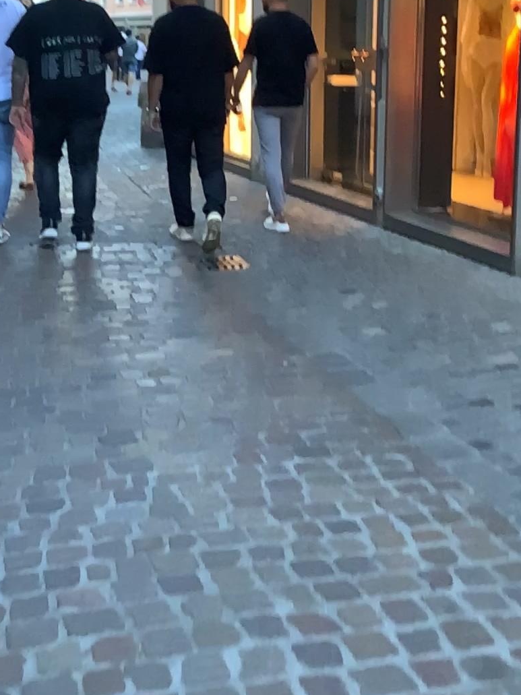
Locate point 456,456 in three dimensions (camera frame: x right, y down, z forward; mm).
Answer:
(621, 340, 3455)

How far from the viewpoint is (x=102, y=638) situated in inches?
93.6

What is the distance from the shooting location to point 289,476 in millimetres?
3284

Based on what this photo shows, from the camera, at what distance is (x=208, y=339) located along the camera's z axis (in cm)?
463

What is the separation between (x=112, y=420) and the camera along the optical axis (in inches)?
146

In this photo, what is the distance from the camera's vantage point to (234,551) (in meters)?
2.79

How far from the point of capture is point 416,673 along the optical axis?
2270mm

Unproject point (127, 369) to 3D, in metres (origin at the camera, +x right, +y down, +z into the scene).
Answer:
(-0.51, 0.08, 4.23)

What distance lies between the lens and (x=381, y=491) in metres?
3.19

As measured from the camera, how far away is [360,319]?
4.91 meters

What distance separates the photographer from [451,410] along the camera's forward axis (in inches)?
152
